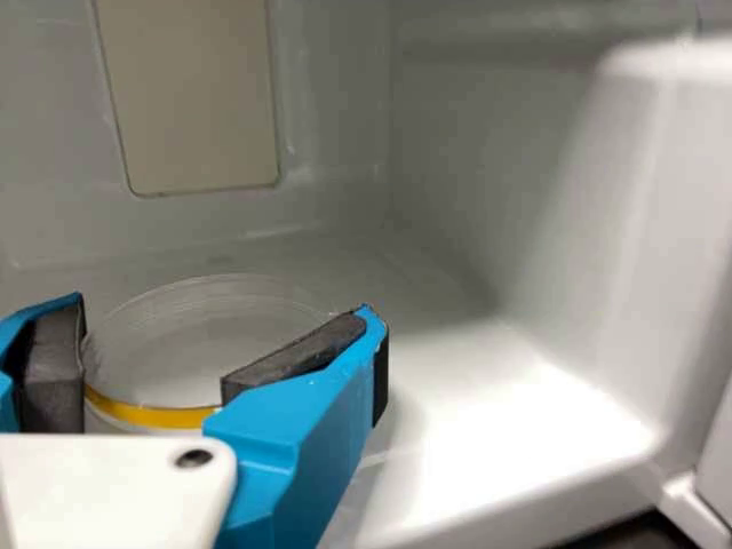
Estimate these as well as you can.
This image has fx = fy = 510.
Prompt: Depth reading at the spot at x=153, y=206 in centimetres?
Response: About 34.5 centimeters from the camera.

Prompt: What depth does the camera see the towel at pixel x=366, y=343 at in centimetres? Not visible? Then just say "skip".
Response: skip

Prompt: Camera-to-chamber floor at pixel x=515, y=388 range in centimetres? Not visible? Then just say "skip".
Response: Maybe 22.2 centimeters.

